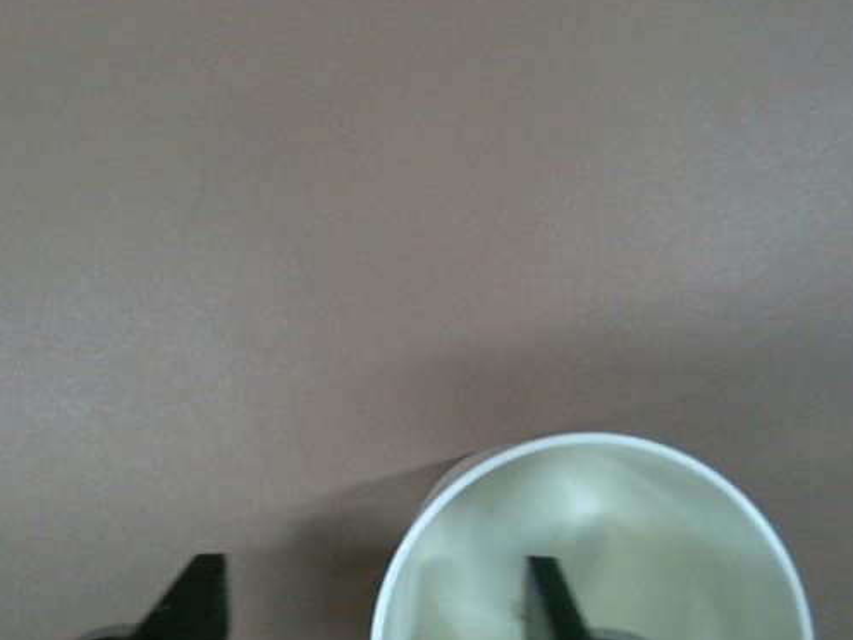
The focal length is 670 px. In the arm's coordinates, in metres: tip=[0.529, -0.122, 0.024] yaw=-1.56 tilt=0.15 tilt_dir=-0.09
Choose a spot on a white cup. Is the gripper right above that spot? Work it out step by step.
White cup: at (673, 561)
Where the gripper would land: (374, 607)
Error right in the image ≈ 0.074 m
Error up in the image ≈ 0.010 m
Image right, in the arm's axes = (cos(yaw), sin(yaw)) = (cos(-1.56), sin(-1.56)) = (0.011, -1.000)
Image up, in the arm's axes = (-sin(yaw), cos(yaw)) = (1.000, 0.011)
Move = error right × image right + error up × image up = 0.074 × (0.011, -1.000) + 0.010 × (1.000, 0.011) = (0.011, -0.074) m
Target = tip + move = (0.529, -0.122) + (0.011, -0.074) = (0.540, -0.196) m
Distance to move = √(0.011² + (-0.074)²) = 0.075 m
Lined up (within 0.02 m)? 0.075 ≥ 0.02, so no
